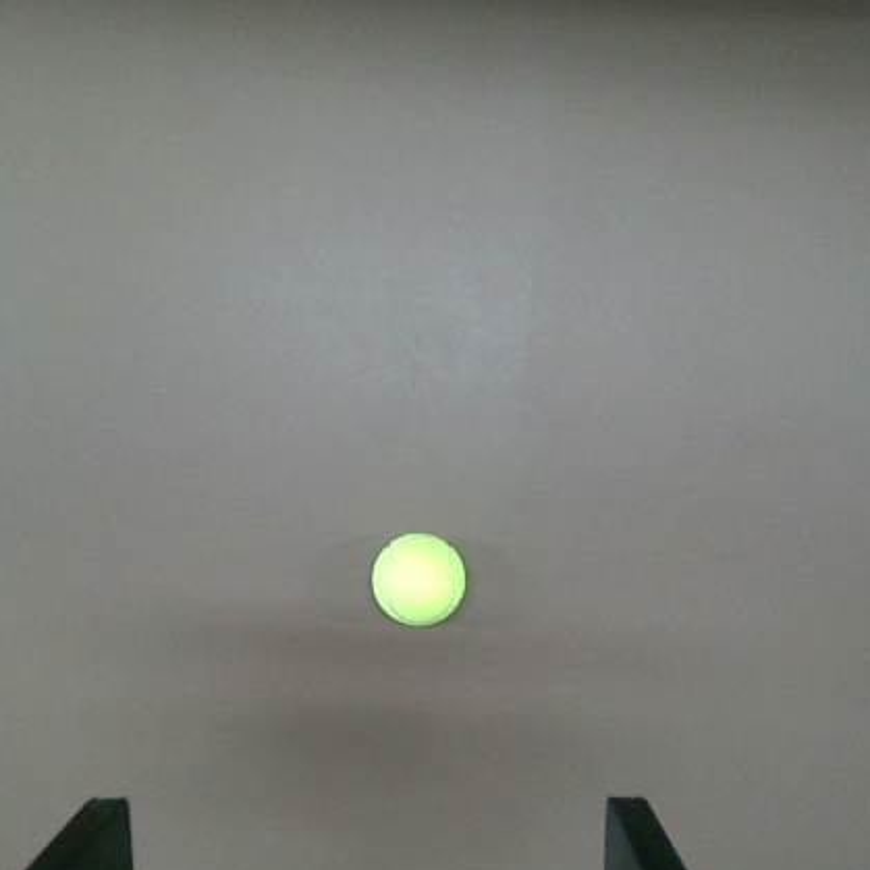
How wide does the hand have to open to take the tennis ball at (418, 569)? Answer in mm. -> 64 millimeters
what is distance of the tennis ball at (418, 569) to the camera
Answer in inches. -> It's 22.0 inches away.
